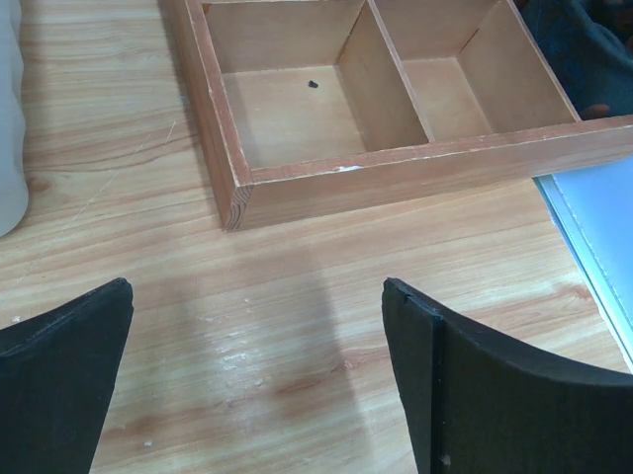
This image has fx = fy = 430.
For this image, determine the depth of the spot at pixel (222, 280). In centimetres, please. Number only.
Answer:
18.8
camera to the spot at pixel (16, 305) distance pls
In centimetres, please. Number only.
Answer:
15.9
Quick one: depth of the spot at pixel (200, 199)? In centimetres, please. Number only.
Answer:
19.9
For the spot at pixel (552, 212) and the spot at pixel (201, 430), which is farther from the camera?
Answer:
spot at pixel (552, 212)
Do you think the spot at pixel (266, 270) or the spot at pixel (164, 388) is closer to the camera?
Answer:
spot at pixel (164, 388)
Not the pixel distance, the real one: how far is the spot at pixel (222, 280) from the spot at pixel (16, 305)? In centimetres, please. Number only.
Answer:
8.4
